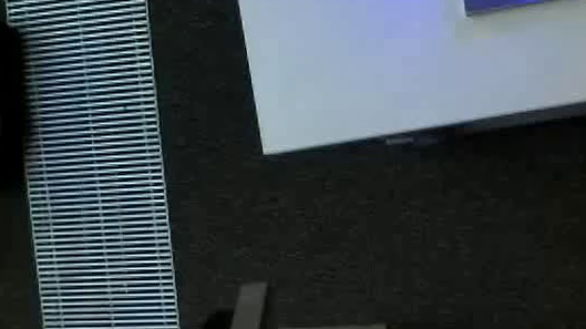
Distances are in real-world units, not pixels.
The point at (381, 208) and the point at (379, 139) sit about 75 cm from each other.
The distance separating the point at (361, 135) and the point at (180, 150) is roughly 89 cm.
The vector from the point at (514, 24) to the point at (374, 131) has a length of 13 cm.
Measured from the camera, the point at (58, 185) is 152 cm away.
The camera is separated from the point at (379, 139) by 60 cm.
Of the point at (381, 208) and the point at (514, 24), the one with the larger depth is the point at (381, 208).
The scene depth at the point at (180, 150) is 145 cm.
